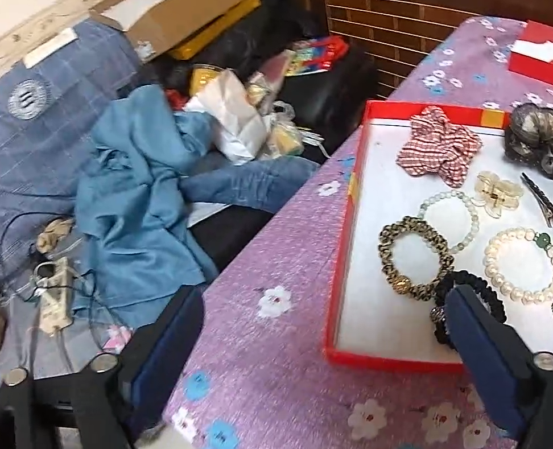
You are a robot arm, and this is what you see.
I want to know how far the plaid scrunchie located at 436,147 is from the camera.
Somewhere near 11 inches.
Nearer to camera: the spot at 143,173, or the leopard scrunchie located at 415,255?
Going with the leopard scrunchie located at 415,255.
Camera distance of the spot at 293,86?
39 inches or so.
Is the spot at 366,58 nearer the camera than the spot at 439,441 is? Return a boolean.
false
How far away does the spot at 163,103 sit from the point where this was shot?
Looks like 32 inches.
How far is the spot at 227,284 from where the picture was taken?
That's 11 inches.
